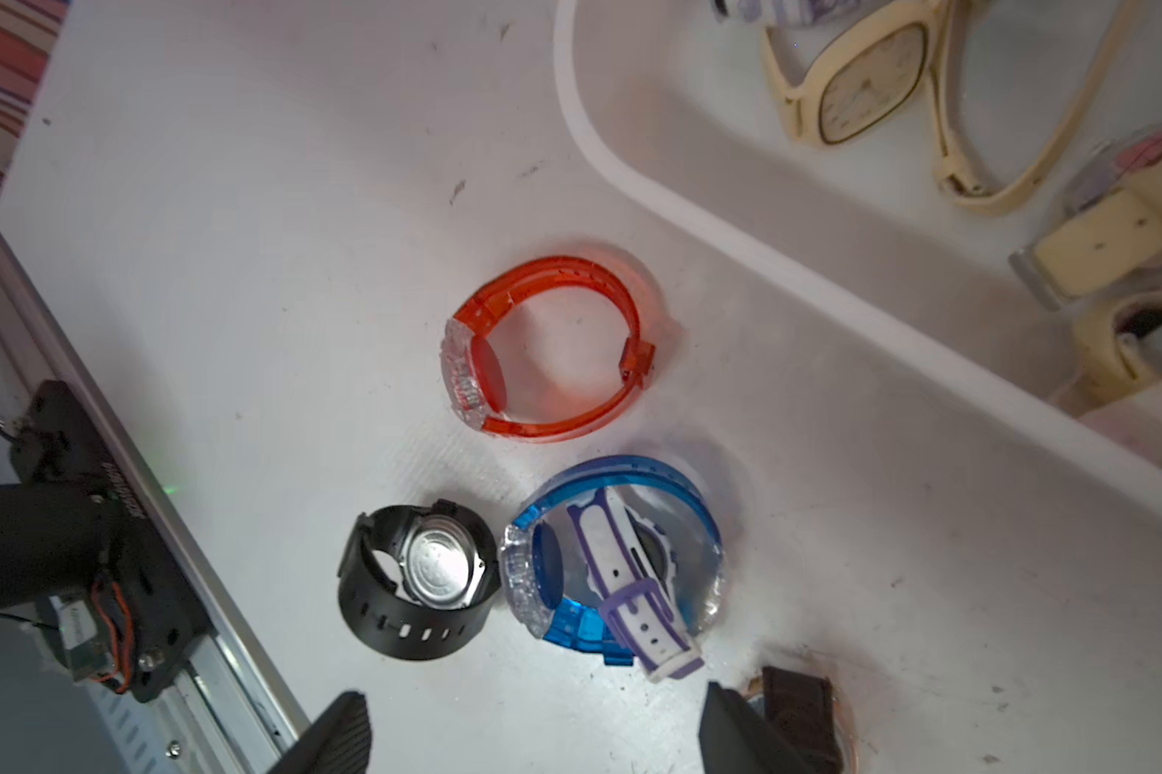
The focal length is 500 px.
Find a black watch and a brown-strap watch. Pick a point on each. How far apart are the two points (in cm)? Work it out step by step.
Black watch: at (421, 582), depth ≈ 19.6 cm
Brown-strap watch: at (799, 707), depth ≈ 15.0 cm
Gap across the image ≈ 12.8 cm
Depth gap = 19.6 - 15.0 = 4.6 cm
Distance = √(gap across the image² + depth gap²) = √(12.8² + 4.6²) = 13.6 cm
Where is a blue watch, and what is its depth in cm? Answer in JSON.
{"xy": [571, 620], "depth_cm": 17.4}
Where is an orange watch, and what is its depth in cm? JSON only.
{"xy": [470, 370], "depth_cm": 17.7}
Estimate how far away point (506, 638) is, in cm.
21.1
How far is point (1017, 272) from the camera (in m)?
0.148
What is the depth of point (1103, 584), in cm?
14.3
